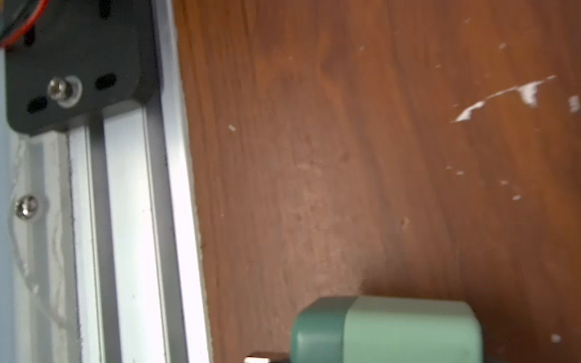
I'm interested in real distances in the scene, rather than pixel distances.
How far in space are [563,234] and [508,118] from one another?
0.04m

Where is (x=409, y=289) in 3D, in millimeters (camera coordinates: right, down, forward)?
(42, 35, 128)

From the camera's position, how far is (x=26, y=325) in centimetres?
19.0

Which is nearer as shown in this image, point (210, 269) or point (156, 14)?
point (210, 269)

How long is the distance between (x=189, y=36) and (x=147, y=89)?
2.8cm

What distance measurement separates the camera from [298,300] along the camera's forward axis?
14.3cm

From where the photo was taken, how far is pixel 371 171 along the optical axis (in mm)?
138

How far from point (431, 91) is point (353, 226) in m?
0.06

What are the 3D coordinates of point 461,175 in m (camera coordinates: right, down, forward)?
(0.061, -0.002, 0.126)

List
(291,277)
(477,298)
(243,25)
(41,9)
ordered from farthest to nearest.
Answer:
(41,9) > (243,25) > (291,277) > (477,298)

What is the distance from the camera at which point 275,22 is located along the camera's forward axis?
161 millimetres

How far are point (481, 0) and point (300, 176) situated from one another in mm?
93

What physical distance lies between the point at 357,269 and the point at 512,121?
74mm

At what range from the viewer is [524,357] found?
112mm

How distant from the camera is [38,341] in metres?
0.19

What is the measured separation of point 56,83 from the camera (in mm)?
183

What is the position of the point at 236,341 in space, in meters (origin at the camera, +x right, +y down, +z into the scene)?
(-0.018, 0.056, 0.151)

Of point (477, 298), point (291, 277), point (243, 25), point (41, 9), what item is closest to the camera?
point (477, 298)

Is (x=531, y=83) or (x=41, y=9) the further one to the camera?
(x=41, y=9)

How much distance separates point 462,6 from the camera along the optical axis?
0.434ft

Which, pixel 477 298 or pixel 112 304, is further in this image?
pixel 112 304

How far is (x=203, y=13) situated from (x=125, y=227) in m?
0.09

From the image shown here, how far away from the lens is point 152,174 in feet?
0.57
